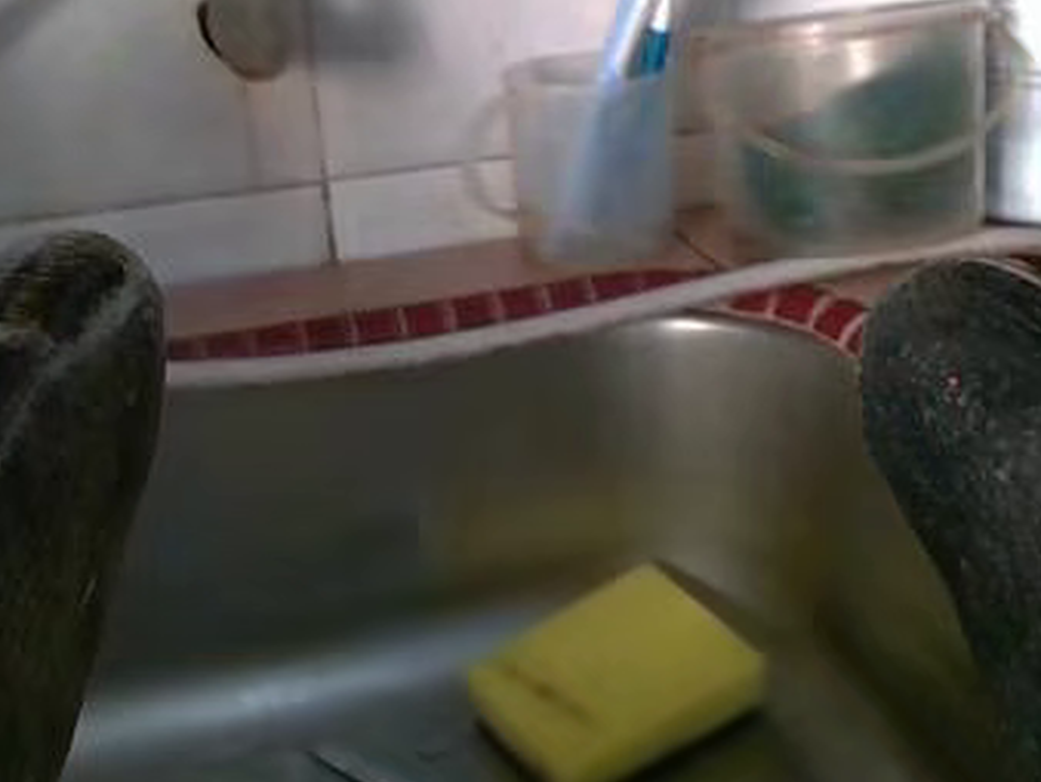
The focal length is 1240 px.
est. length of the yellow sponge (meters): 0.095
depth reading for the yellow sponge (meters): 0.458
object width the yellow sponge (meters): 0.065
